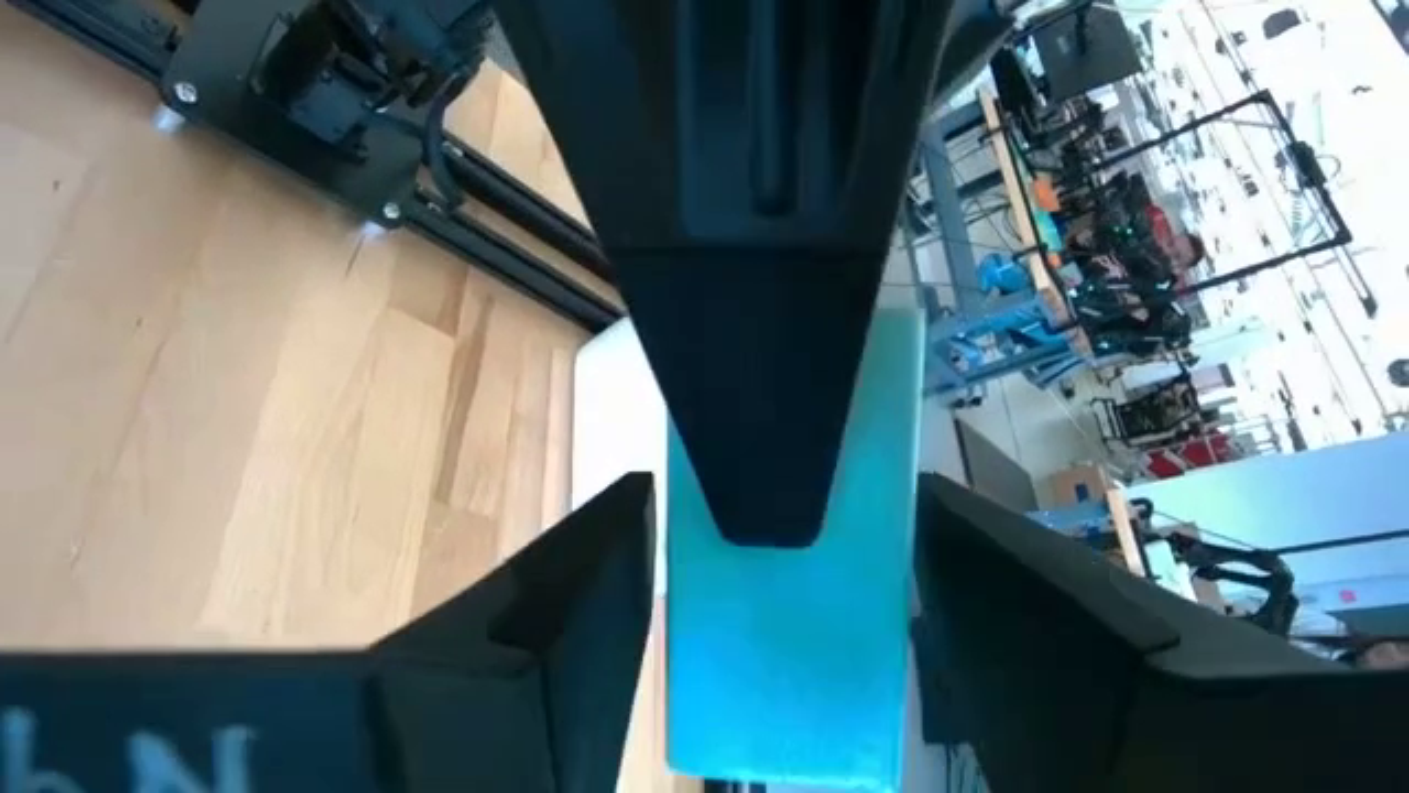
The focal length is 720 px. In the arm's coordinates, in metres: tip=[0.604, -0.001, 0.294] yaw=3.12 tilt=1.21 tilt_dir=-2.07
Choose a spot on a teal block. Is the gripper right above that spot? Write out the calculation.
Teal block: pixel (784, 617)
Spot straight below the gripper: (111, 740)
Gap right in the picture ≈ -0.004 m
Gap up in the picture ≈ -0.016 m (measured in the arm's xy plane; from this camera angle, the point appears above the landing spot)
Picture right, in the arm's axes = (cos(yaw), sin(yaw)) = (cos(3.12), sin(3.12)) = (-1.000, 0.022)
Picture up, in the arm's axes = (-sin(yaw), cos(yaw)) = (-0.022, -1.000)
Move = gap right × picture right + gap up × picture up = -0.004 × (-1.000, 0.022) + (-0.016) × (-0.022, -1.000) = (0.004, 0.016) m
Target = tip + move = (0.604, -0.001) + (0.004, 0.016) = (0.608, 0.015) m
Distance to move = √(0.004² + 0.016²) = 0.016 m
Lined up (within 0.02 m)? 0.016 < 0.02, so yes
